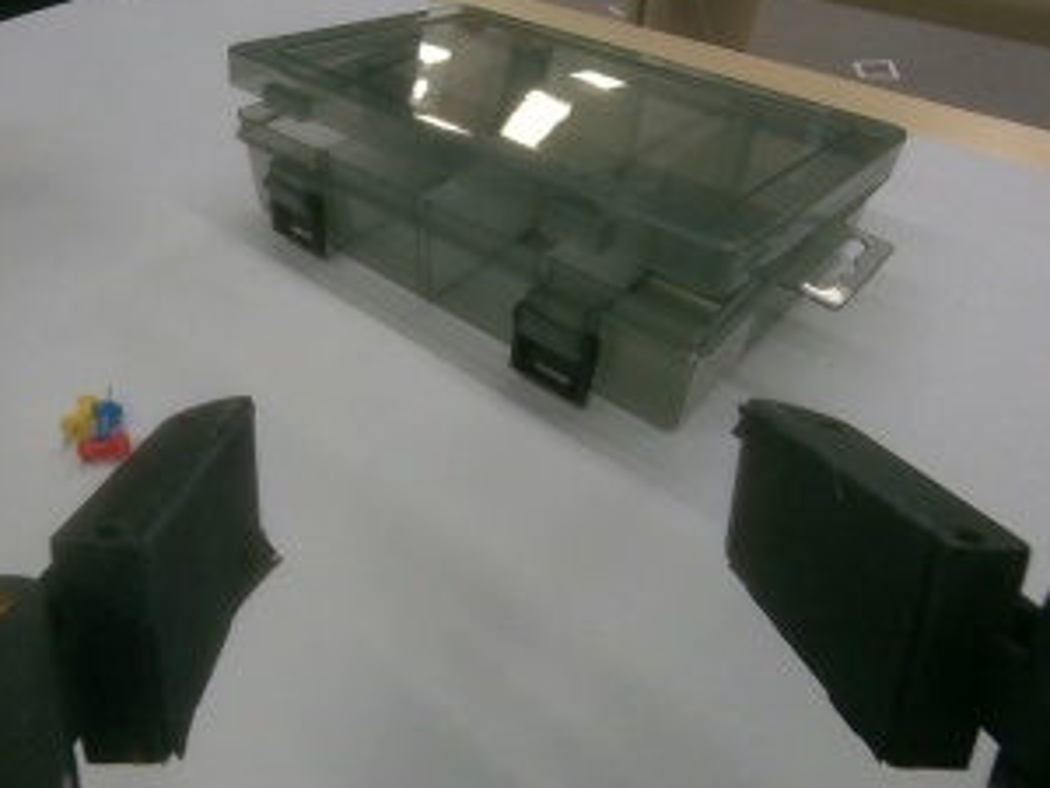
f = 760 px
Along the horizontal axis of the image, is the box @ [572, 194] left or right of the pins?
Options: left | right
right
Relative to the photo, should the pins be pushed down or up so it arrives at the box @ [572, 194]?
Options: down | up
up
